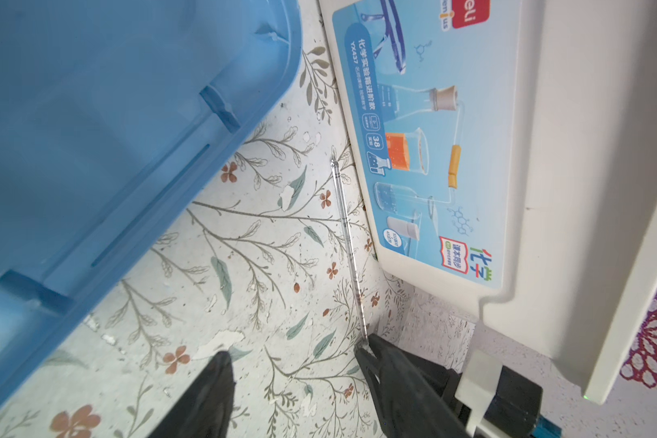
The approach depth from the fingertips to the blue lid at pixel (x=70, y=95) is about 49 millimetres.
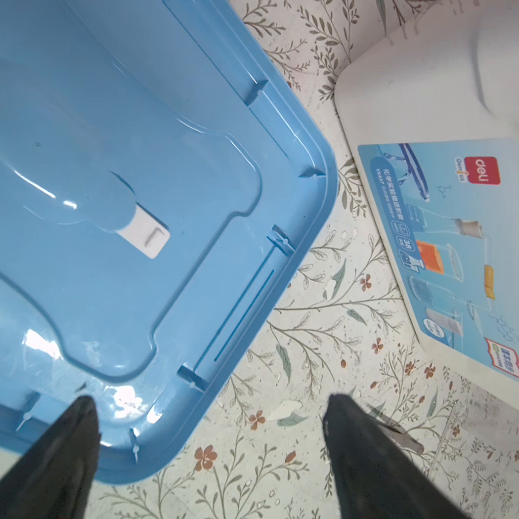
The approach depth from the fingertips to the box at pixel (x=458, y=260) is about 123 millimetres.
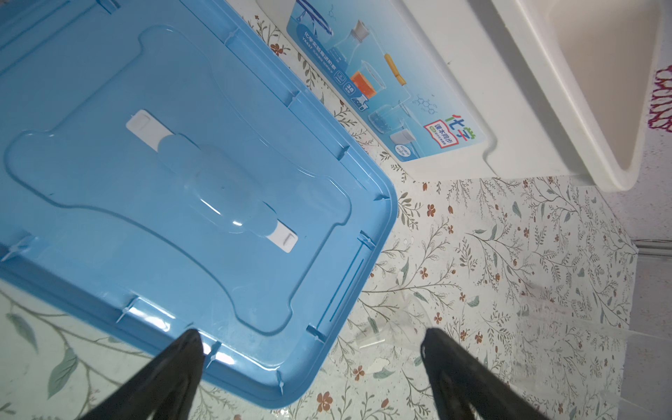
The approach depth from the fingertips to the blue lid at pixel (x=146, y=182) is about 115 millimetres.
